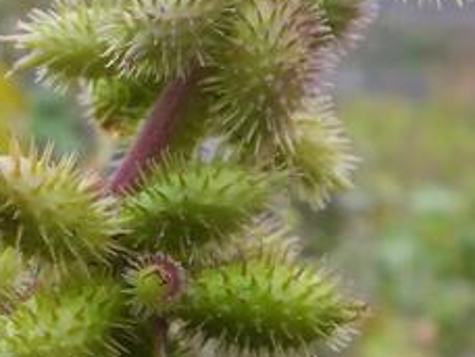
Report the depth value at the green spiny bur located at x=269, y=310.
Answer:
18 centimeters
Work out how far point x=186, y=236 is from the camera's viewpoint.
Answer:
19 centimeters
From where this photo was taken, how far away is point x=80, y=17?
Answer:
20 centimeters
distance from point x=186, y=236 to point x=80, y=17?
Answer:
3 centimeters
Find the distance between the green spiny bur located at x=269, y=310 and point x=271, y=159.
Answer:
2 centimeters
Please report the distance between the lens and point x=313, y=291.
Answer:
19 centimeters
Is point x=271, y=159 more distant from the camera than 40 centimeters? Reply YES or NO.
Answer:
NO
